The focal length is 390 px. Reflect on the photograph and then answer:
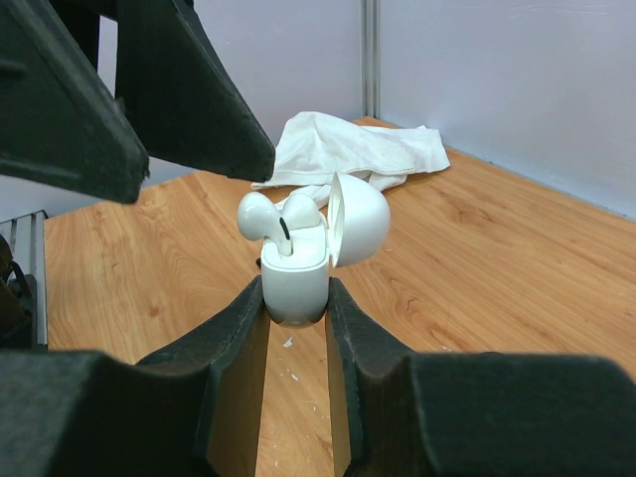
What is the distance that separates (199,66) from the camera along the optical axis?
0.453ft

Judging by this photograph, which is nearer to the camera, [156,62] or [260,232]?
[260,232]

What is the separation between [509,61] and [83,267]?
72.2 centimetres

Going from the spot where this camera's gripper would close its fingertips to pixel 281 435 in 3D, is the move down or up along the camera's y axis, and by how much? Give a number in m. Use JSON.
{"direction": "down", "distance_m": 0.150}

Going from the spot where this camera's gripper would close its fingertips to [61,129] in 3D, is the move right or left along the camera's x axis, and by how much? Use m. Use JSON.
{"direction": "left", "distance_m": 0.049}

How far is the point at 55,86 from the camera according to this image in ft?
0.27

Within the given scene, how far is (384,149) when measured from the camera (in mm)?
653

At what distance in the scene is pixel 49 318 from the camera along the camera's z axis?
465 mm

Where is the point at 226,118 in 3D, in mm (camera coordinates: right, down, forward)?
(-32, -42, 139)

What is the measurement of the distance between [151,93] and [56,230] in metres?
0.61

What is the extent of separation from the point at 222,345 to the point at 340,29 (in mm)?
874

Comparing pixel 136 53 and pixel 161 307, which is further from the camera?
pixel 161 307

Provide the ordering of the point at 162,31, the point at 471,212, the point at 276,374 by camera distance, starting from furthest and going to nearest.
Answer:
the point at 471,212
the point at 276,374
the point at 162,31

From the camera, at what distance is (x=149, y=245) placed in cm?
57.2

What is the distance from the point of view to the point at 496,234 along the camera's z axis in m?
0.52

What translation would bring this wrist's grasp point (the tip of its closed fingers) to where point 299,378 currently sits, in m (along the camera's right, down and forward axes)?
(-0.008, 0.117, 0.220)

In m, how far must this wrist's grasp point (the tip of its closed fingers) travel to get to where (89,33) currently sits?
0.13

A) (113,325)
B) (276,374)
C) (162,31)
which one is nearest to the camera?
(162,31)

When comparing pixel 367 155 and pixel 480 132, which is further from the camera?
pixel 480 132

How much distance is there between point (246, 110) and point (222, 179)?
0.61 meters

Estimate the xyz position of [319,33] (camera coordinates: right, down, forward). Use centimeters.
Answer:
(0.9, -42.1, 79.9)

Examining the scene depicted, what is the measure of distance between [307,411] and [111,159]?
314 mm

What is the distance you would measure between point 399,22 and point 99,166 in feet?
2.76

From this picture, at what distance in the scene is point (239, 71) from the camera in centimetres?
75.1

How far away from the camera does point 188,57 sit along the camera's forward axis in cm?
13.9

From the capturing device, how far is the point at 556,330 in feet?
1.27

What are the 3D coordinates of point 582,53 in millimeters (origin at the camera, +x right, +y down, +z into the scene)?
(367, -251, 524)
